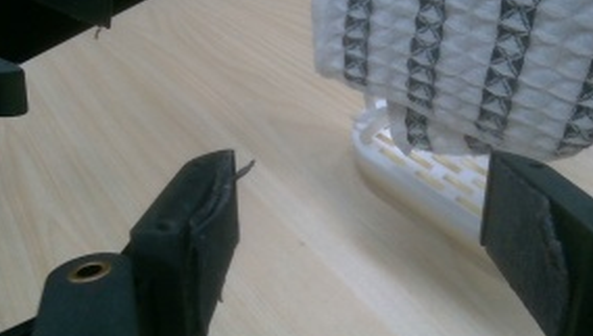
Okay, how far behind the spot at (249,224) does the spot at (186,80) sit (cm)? 11.6
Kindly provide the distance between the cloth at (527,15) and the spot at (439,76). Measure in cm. 4.9
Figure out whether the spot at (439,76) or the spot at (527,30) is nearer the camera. spot at (527,30)
